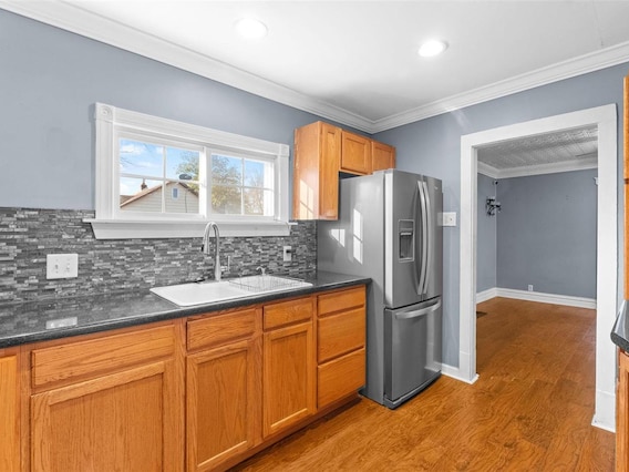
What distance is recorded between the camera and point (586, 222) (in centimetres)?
540

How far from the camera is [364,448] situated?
1946mm

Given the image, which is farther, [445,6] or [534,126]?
[534,126]

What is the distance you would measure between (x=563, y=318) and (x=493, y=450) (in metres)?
3.86

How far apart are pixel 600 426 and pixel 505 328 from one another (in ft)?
7.43

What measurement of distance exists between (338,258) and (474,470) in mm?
1624

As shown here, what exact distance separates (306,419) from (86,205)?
185cm

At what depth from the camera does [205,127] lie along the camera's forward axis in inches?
89.5

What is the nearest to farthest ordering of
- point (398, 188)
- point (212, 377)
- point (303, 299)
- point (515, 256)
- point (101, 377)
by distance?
1. point (101, 377)
2. point (212, 377)
3. point (303, 299)
4. point (398, 188)
5. point (515, 256)

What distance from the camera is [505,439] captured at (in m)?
2.01

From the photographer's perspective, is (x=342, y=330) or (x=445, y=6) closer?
(x=445, y=6)

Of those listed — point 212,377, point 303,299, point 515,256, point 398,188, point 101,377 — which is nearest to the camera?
point 101,377

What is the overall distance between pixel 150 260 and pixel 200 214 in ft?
1.60

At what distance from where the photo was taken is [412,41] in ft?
6.62

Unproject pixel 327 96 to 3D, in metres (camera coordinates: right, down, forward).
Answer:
(0.11, -1.23, 2.87)

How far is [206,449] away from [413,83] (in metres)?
2.83

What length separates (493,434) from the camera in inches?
81.1

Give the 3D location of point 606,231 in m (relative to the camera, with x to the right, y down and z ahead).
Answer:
(1.93, -0.03, 2.12)

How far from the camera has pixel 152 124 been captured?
6.65 ft

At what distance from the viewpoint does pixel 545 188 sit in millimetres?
5823

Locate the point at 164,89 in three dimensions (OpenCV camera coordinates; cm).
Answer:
(-97, -95, 210)

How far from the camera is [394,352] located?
94.6 inches

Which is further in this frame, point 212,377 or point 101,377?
point 212,377
